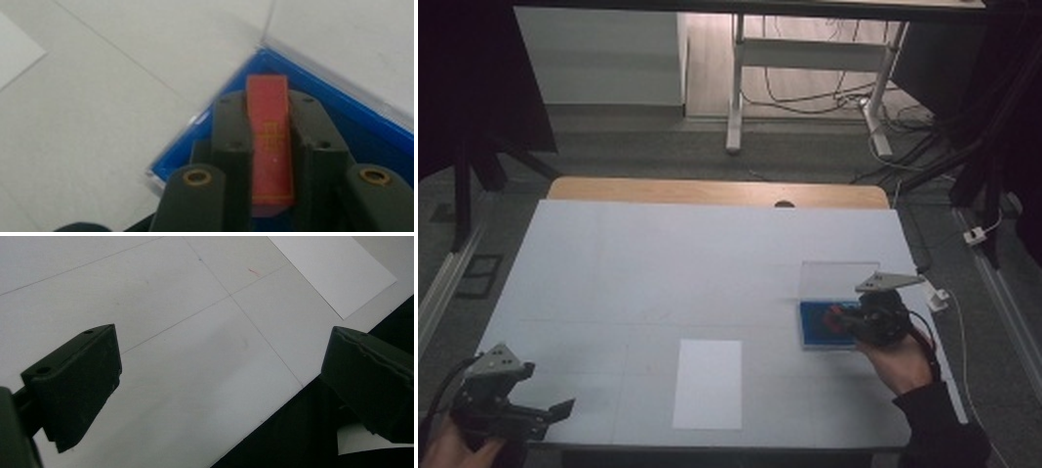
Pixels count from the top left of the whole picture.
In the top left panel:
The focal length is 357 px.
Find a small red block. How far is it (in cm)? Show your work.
Pixel: (270, 151)
Opposite edges: (266, 75), (273, 214)
Size in the image = sqrt((273 - 266)^2 + (214 - 75)^2) = 139 px
Real size ≈ 3.7 cm
Distance = focal length * real size / size in the image = 357 * 3.7 / 139 = 9.5 cm
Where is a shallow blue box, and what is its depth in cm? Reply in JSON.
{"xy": [409, 151], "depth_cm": 15.2}
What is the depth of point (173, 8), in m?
0.221
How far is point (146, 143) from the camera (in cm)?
18.0
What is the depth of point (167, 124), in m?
0.183
